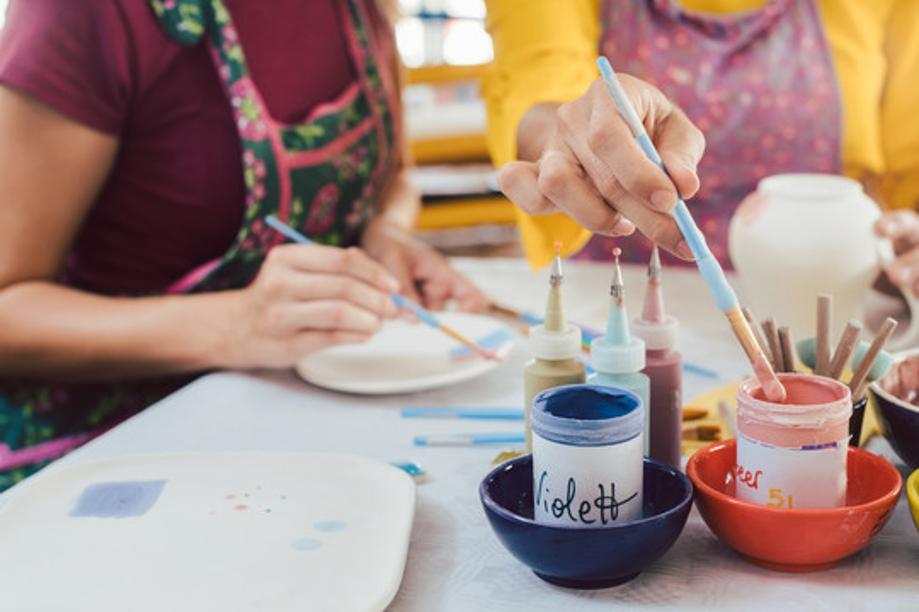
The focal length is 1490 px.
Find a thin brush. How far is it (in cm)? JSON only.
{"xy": [700, 247], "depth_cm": 77.0}
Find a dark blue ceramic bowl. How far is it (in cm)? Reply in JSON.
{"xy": [586, 543], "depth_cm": 73.9}
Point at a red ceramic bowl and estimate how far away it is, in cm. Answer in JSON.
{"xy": [793, 526], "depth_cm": 74.8}
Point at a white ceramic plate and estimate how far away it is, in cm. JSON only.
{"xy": [404, 357], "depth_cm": 112.3}
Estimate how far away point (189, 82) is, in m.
1.164
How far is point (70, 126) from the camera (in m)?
1.082
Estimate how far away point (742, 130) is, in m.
1.454
